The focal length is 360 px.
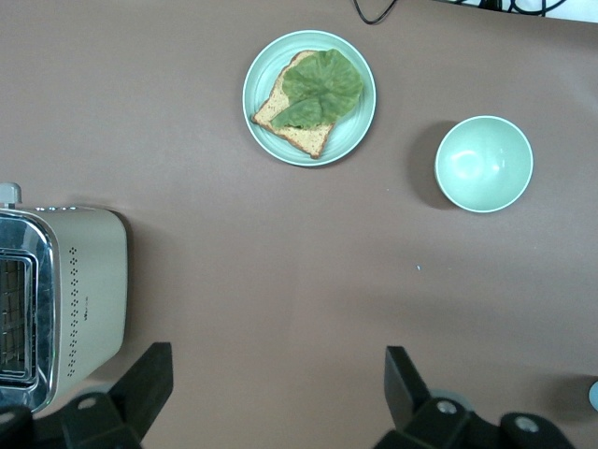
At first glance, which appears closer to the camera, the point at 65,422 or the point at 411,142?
the point at 65,422

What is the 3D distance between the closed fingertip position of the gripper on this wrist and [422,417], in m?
0.08

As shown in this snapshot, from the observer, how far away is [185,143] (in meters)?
0.57

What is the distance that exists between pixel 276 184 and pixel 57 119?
368 millimetres

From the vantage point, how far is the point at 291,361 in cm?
59.0

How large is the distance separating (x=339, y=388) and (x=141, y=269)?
37.8 centimetres

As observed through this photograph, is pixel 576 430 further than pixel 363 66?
Yes

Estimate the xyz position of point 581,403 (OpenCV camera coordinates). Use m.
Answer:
(0.445, 0.278, 0.572)

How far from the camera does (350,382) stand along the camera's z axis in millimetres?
588

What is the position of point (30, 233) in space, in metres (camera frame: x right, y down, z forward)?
(-0.312, 0.005, 0.413)

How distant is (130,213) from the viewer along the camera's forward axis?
584 mm

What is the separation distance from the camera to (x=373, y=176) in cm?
56.1

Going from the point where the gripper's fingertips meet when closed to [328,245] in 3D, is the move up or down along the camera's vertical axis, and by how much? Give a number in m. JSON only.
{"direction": "up", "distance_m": 0.036}

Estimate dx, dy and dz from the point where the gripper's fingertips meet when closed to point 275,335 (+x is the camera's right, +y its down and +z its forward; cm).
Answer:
(-3.3, 11.1, 42.4)

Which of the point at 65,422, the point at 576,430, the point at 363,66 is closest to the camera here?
the point at 65,422

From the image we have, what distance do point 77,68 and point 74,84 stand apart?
25 millimetres

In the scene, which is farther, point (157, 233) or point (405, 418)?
point (157, 233)

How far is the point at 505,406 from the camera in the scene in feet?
1.90

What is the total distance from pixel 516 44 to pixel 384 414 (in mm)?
610

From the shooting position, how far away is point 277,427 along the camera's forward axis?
0.60 metres

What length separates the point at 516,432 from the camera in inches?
3.70

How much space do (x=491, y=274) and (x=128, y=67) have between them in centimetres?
65.6

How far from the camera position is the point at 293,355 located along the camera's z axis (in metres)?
0.59

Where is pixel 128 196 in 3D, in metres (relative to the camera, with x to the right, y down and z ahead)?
(-0.280, -0.051, 0.581)

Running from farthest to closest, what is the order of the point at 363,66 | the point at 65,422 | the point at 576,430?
the point at 576,430, the point at 363,66, the point at 65,422

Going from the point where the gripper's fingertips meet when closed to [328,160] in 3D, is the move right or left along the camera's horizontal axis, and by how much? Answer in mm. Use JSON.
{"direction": "right", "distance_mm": 50}

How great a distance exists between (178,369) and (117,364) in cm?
10.6
